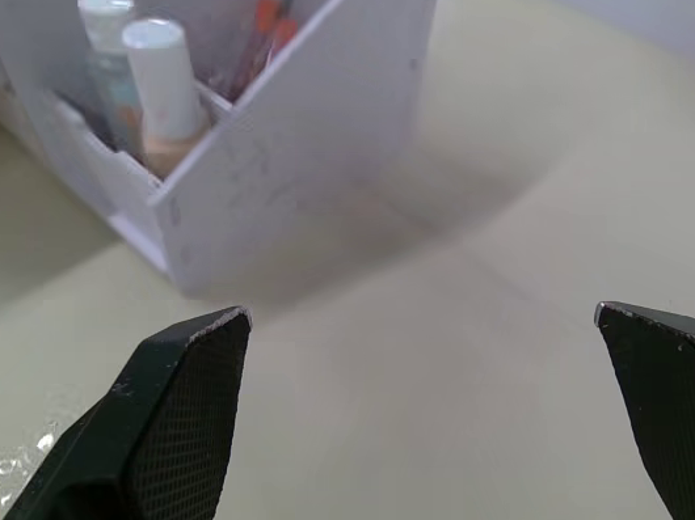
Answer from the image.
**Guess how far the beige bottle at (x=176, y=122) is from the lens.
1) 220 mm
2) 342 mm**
1

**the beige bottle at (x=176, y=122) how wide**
25 mm.

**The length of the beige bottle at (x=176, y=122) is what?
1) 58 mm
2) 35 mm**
1

